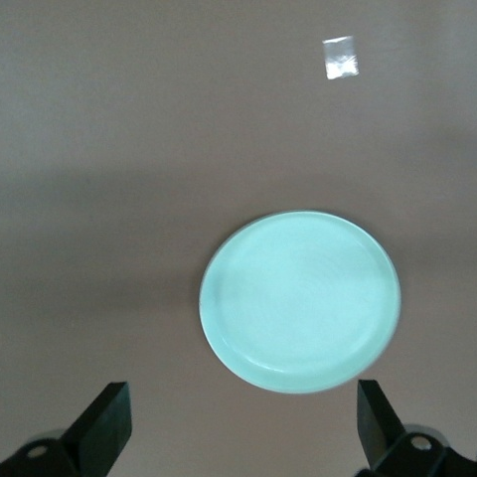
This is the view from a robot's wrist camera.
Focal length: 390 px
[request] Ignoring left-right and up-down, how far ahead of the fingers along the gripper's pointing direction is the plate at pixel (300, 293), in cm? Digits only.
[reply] 20.4
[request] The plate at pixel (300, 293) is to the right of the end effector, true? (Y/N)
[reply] Y
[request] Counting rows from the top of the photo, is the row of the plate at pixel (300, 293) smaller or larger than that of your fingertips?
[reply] smaller
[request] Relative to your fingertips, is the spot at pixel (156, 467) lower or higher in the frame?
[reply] lower
